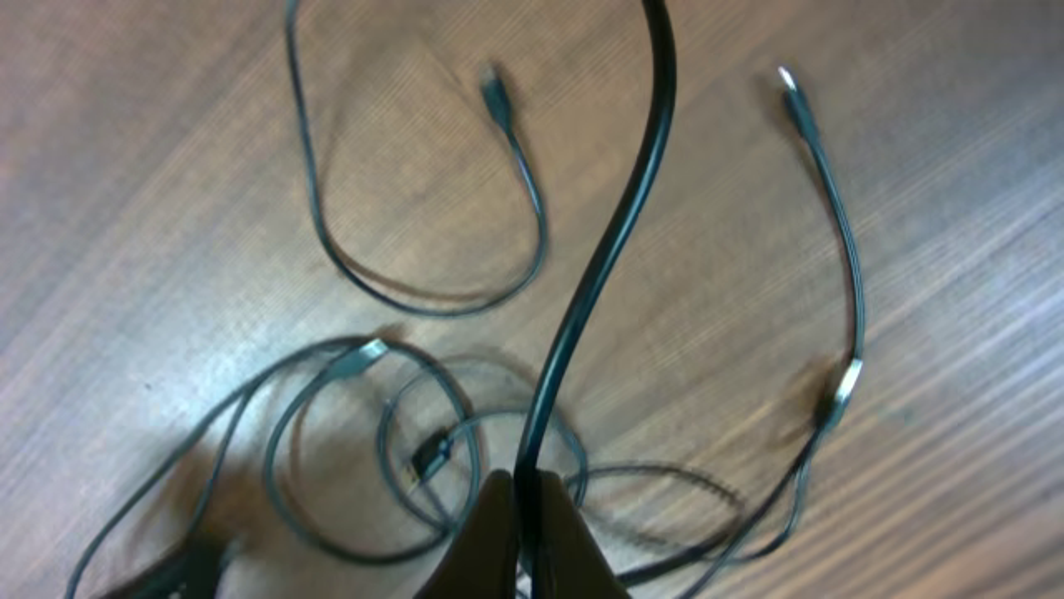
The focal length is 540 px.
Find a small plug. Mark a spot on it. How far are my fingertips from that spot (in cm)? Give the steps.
Where the fingertips would meet: pixel (525, 496), depth ≈ 9.5 cm
Small plug: pixel (492, 90), depth ≈ 23.1 cm
Forward = object depth − fingertip depth = 23.1 − 9.5 = 13.6 cm
Right of the fingertips ≈ -1.4 cm
Down from the fingertips ≈ -12.4 cm
Distance = √(forward² + right² + down²) = √(13.6² + (-1.4)² + (-12.4)²) = 18.5 cm
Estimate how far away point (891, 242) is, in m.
0.220
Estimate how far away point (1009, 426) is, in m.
0.225
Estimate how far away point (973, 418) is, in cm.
22.6
